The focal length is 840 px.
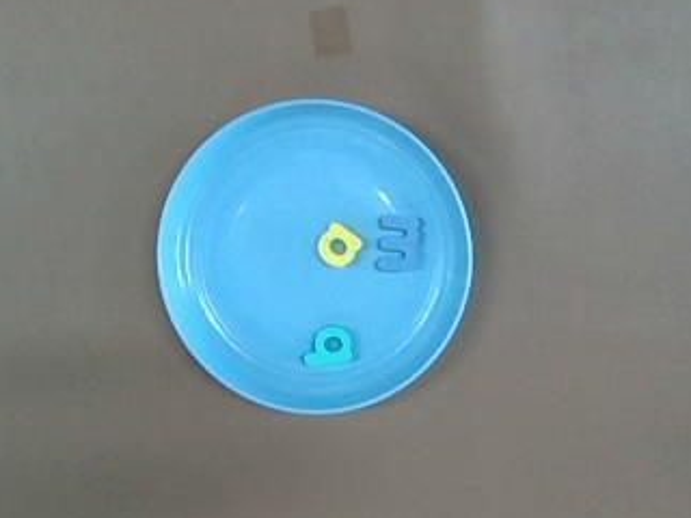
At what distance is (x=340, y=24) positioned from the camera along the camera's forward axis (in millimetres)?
536

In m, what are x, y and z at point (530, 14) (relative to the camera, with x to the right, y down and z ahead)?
(0.116, -0.154, 0.529)

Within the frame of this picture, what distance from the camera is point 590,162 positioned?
0.54m

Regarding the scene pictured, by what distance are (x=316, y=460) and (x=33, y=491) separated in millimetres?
196

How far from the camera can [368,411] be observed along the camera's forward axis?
55.5cm

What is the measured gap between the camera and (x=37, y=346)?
1.846 feet

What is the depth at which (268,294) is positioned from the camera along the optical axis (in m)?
0.55

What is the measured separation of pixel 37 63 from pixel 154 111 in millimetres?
81

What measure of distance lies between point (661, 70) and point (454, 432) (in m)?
0.27

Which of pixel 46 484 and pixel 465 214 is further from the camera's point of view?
pixel 46 484

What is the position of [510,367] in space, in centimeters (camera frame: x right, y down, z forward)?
(10.9, 7.2, 54.8)

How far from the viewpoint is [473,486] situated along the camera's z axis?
55.5cm

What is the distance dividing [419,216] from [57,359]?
26.0cm

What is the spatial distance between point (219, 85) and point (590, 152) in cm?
24.1

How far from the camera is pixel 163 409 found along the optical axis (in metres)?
0.56

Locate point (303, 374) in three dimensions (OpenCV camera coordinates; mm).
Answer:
(-27, 76, 547)

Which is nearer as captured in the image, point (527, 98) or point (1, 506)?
point (527, 98)

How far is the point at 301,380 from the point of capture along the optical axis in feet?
1.79

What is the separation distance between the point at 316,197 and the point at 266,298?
0.07m

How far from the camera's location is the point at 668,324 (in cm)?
54.0
